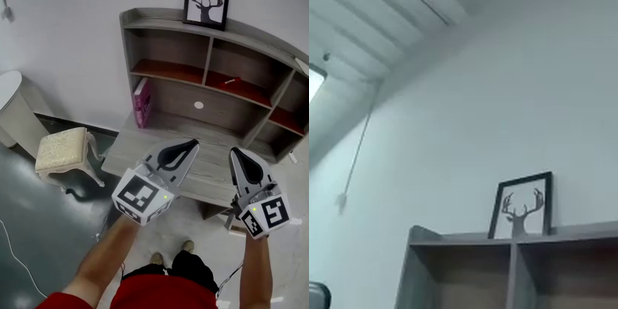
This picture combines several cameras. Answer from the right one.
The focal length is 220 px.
3D distance between the point at (345, 253) and the point at (591, 176) = 1.18 meters
3D distance between the point at (318, 157) and the point at (417, 173) = 2.31 meters
3D distance between the point at (499, 232) and the point at (374, 188) = 0.85 meters
sensor-to-point at (318, 157) distance = 2.56 meters
estimated depth of the point at (374, 188) = 1.16 meters
